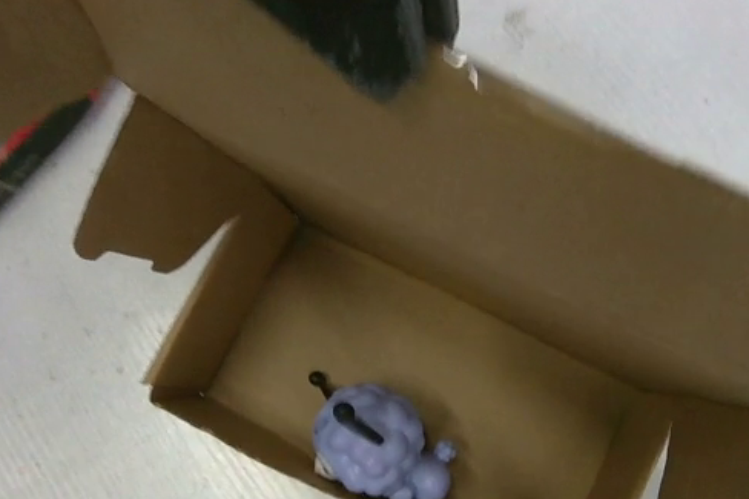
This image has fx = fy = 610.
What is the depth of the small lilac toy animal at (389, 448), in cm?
24.3
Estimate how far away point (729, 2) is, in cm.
27.6
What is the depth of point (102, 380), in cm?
26.9
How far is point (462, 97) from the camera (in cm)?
9.4
